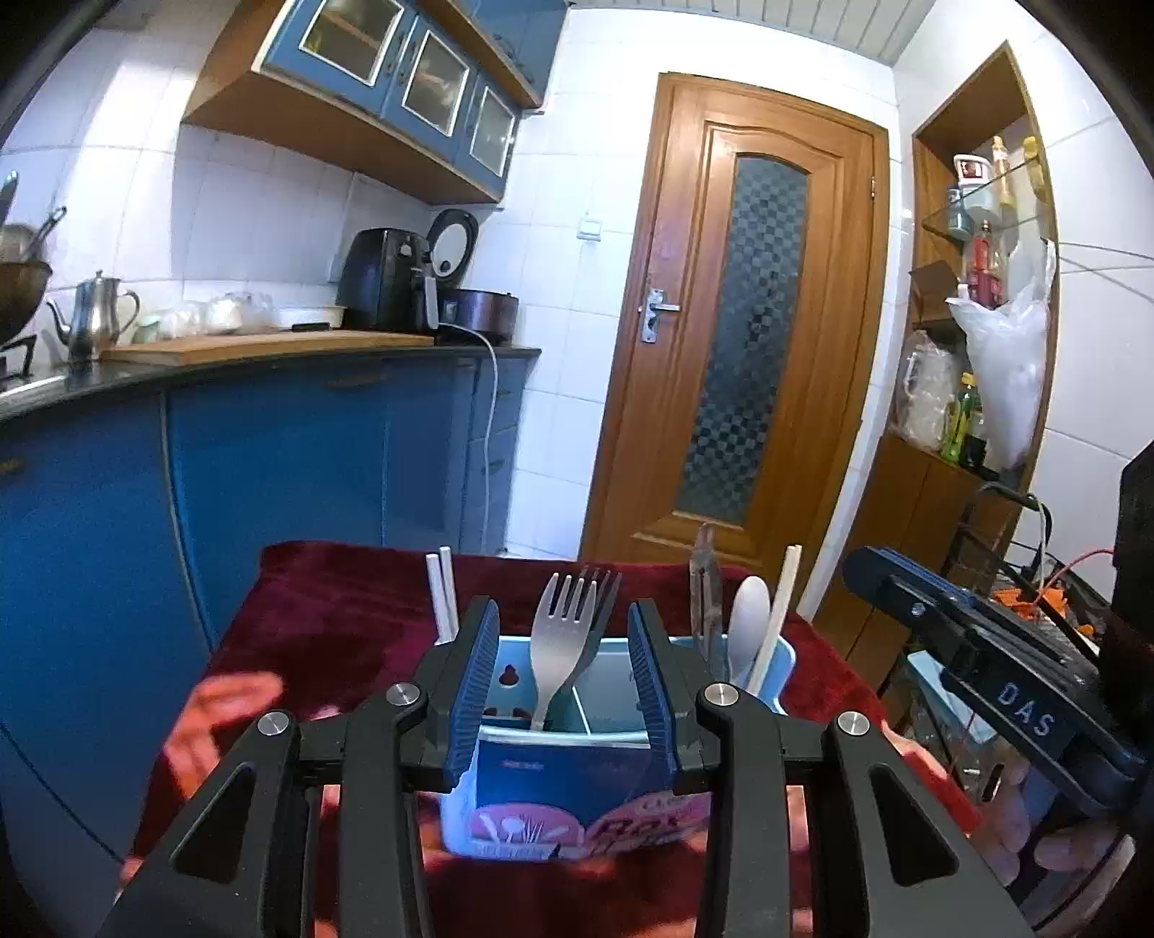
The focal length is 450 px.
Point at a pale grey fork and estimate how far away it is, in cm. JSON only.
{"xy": [559, 636], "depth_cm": 20.0}
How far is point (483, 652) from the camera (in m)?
0.10
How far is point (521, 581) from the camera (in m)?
0.46
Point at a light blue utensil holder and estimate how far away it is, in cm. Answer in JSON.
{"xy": [578, 789], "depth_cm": 15.1}
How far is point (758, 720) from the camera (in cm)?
6.7
